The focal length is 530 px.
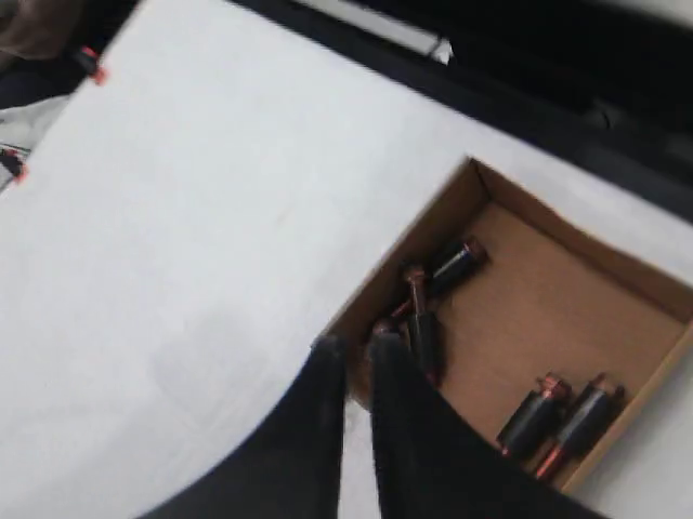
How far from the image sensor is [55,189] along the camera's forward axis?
1.840 feet

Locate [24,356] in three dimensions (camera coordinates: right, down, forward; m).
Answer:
(-0.294, 0.107, 0.482)

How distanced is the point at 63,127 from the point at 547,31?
51.0 cm

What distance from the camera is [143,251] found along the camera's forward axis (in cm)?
48.5

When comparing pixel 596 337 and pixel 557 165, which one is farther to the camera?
pixel 557 165

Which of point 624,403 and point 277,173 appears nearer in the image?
point 624,403

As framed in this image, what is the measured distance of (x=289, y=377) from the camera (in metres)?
0.387

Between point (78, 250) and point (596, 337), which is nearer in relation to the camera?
point (596, 337)

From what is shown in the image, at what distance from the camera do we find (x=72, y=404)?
442 mm

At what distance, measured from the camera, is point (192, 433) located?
39.5 centimetres

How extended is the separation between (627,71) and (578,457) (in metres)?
0.279

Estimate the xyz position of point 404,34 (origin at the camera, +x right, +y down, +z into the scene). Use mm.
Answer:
(47, -181, 478)

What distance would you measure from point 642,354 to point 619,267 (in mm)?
52

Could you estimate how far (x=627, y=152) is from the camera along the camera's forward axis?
14.39 inches

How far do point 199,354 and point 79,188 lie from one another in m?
0.249

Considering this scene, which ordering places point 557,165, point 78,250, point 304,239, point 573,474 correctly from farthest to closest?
point 78,250, point 304,239, point 557,165, point 573,474

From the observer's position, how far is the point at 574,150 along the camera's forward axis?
378 millimetres

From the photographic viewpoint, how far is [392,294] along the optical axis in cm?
36.6

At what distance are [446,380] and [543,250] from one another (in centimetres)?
10.8

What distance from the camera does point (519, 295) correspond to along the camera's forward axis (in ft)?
1.154

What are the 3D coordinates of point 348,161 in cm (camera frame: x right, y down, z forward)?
(-0.3, -6.3, 44.5)

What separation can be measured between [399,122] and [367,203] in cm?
7.6

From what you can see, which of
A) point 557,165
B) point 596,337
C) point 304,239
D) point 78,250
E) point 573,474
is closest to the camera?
point 573,474
